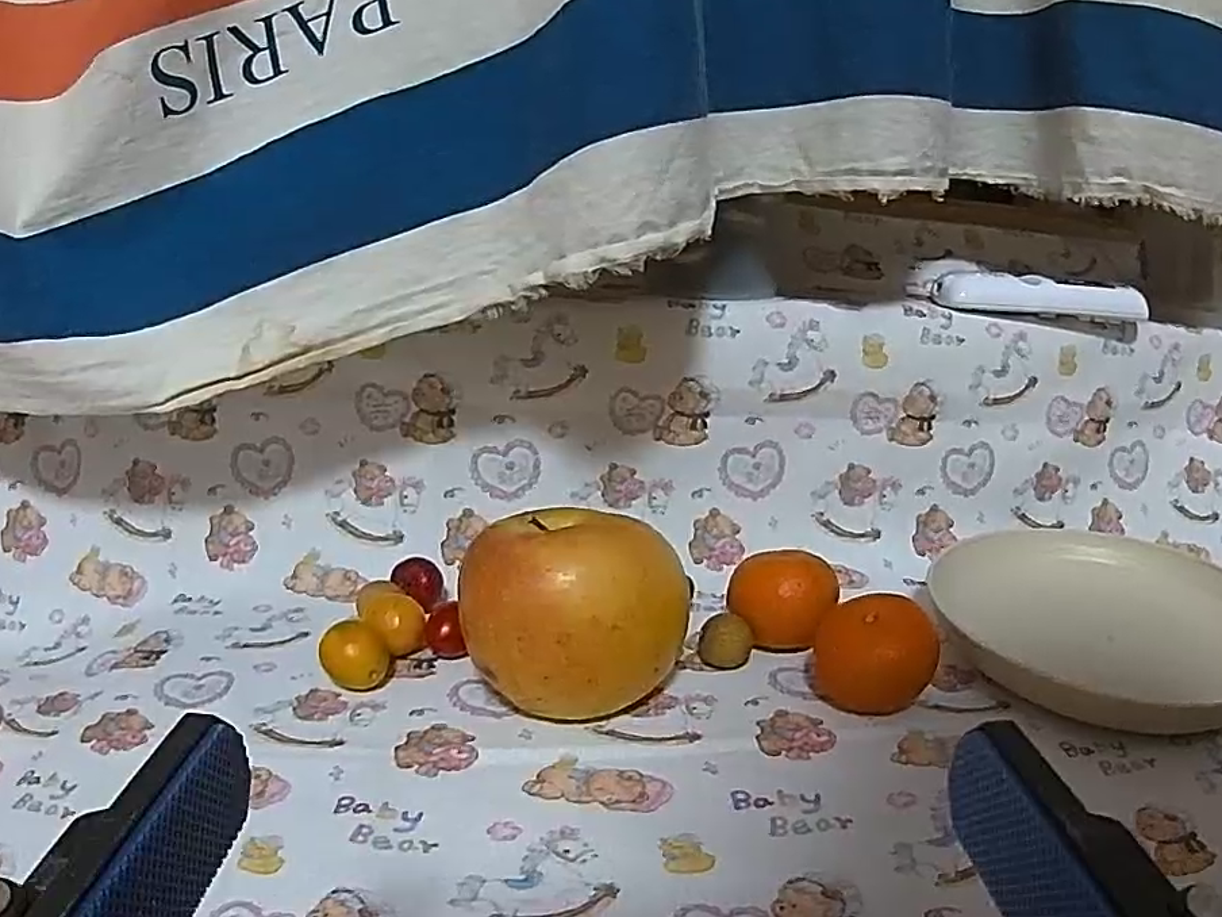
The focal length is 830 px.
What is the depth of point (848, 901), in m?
0.211
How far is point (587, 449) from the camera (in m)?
0.436
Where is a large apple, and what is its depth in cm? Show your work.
Pixel: (571, 601)
Endpoints: (457, 595), (685, 633)
Apparent size = sqrt((685 - 457)^2 + (633 - 595)^2) = 231 px
Actual size ≈ 8.5 cm
Depth = focal length * actual size / apparent size = 830 * 8.5 / 231 = 30.5 cm
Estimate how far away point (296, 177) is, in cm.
34.1
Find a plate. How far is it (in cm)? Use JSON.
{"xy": [1126, 637], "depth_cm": 33.9}
